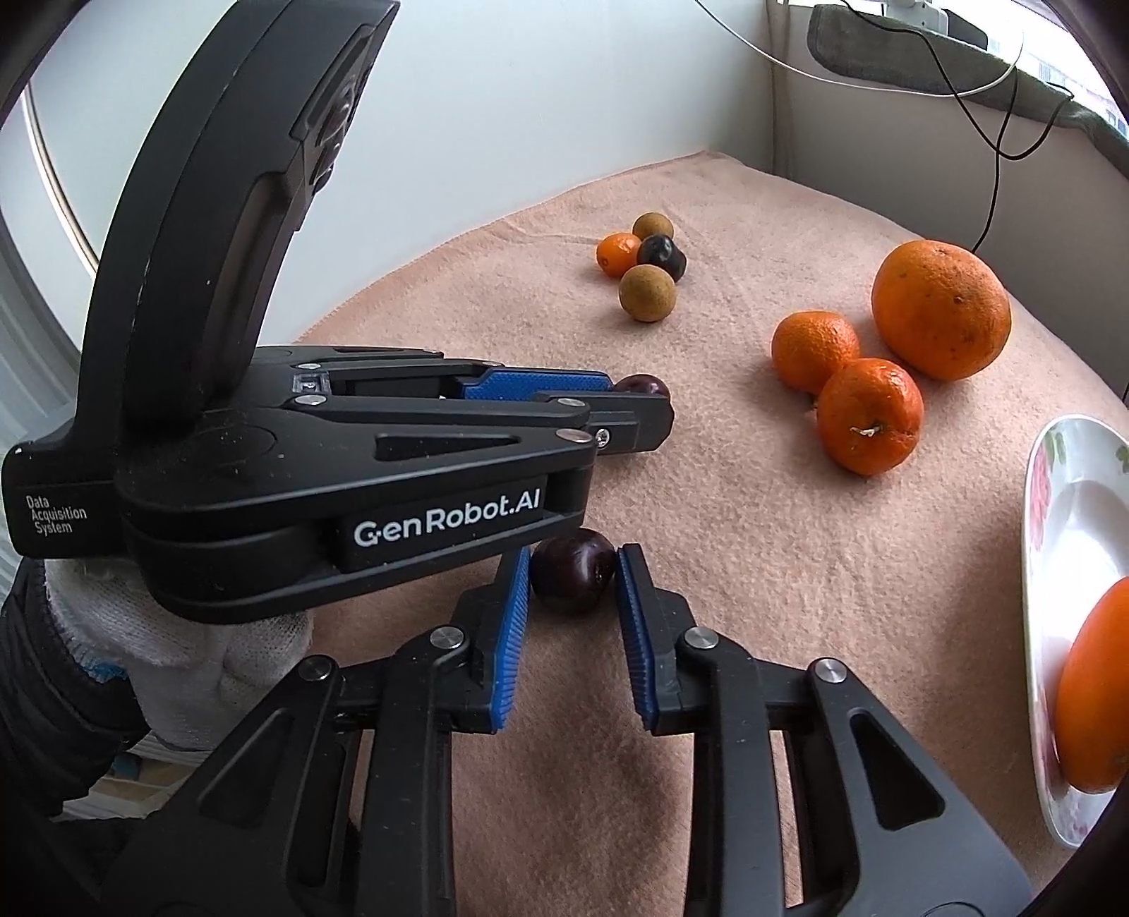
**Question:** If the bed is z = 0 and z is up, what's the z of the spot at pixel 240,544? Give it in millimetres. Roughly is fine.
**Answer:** 92 millimetres

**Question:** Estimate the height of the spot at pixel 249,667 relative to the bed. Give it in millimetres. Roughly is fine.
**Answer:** 41 millimetres

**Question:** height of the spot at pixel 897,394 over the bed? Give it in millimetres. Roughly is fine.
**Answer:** 31 millimetres

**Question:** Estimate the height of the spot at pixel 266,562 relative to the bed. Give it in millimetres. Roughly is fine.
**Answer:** 88 millimetres

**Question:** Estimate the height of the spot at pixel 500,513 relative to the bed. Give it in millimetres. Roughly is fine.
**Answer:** 64 millimetres

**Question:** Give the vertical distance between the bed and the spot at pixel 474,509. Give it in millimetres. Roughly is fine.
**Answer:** 69 millimetres

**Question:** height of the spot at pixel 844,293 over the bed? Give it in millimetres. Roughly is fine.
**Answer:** 0 millimetres

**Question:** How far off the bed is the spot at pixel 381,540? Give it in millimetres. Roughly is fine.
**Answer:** 78 millimetres

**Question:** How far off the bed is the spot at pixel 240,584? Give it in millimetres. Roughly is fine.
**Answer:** 88 millimetres

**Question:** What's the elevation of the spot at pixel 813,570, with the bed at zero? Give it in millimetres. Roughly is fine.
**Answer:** 0 millimetres

